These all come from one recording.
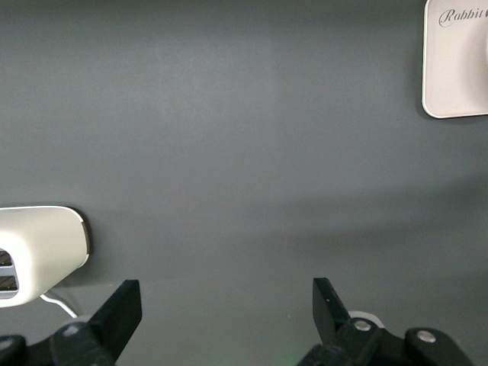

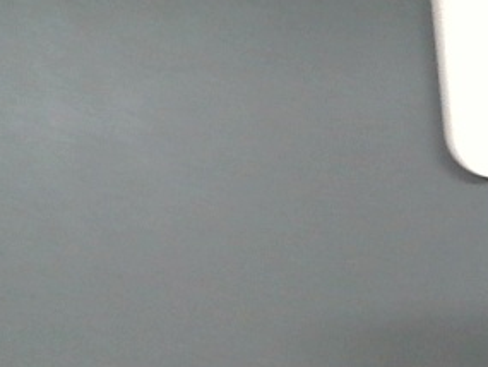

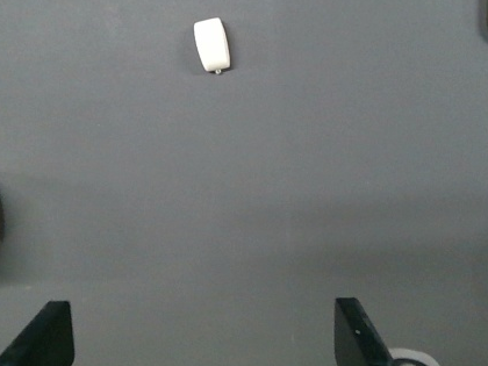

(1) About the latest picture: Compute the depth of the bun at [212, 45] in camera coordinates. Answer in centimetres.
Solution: 54.4 cm
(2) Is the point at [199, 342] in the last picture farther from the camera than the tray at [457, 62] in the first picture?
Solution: Yes
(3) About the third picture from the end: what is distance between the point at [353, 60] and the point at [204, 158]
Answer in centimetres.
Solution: 32.7 cm
